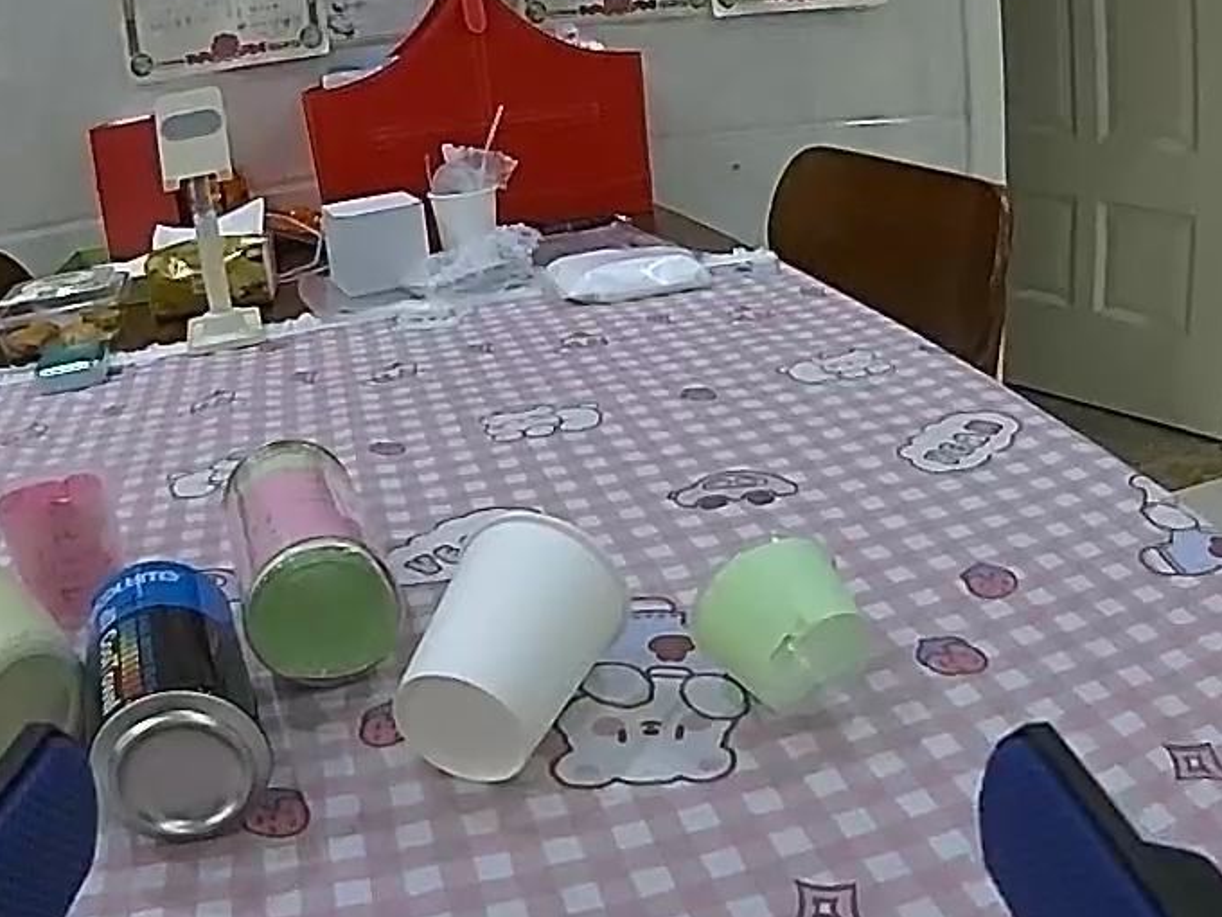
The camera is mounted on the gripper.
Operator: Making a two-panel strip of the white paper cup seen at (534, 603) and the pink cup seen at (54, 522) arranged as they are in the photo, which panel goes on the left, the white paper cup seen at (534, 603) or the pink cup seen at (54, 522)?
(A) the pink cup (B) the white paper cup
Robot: A
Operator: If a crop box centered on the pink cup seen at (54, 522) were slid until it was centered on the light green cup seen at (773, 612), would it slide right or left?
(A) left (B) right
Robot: B
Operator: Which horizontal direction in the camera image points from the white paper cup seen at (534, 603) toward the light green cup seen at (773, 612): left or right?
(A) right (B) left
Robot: A
